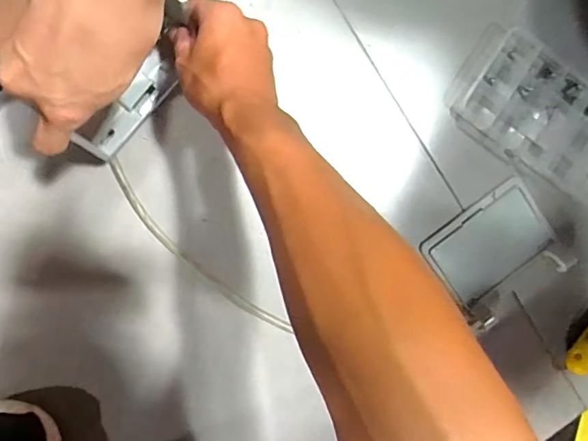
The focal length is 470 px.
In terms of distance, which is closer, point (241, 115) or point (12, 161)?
point (241, 115)

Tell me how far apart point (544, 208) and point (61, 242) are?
0.458 metres

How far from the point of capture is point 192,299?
433 mm

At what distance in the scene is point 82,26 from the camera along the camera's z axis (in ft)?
0.690

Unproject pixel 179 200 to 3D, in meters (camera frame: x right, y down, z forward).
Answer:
(-0.104, -0.018, 0.429)

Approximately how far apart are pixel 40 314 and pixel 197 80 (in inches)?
10.37

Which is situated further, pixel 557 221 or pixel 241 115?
pixel 557 221

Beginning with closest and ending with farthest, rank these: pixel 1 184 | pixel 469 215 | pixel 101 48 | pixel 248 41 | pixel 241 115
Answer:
pixel 101 48 → pixel 241 115 → pixel 248 41 → pixel 1 184 → pixel 469 215

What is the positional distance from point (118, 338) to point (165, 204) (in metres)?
0.129

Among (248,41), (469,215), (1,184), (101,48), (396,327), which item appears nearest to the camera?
(396,327)

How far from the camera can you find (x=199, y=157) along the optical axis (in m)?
0.425

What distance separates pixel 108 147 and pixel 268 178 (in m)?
0.210

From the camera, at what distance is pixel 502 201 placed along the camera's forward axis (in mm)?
464

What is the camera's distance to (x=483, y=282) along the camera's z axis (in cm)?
46.6

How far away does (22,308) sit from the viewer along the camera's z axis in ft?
1.351

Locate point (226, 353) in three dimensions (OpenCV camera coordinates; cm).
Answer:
(-6.3, 12.3, 43.6)

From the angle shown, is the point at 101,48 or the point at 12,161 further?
the point at 12,161

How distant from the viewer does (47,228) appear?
414 mm

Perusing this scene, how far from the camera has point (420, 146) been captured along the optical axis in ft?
1.492

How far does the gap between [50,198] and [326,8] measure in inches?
11.88

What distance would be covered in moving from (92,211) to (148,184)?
0.178ft

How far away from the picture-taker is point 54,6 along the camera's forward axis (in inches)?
8.08

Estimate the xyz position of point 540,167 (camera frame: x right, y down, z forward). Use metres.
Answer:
(0.238, -0.051, 0.465)
